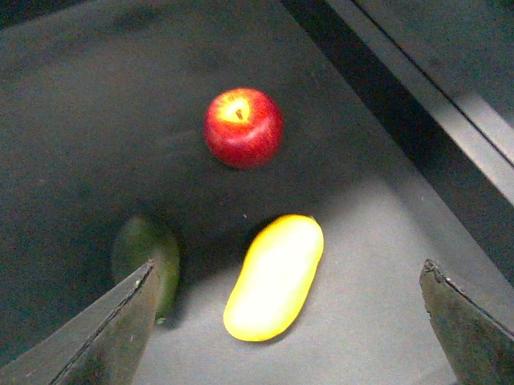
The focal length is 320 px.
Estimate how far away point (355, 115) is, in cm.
37.1
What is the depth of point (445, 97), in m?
0.30
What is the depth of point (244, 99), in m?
0.31
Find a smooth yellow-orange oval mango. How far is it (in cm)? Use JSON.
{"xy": [276, 276], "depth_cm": 26.1}
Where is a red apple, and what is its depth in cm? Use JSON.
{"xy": [242, 127], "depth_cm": 30.4}
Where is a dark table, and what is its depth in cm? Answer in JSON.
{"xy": [81, 120], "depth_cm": 39.4}
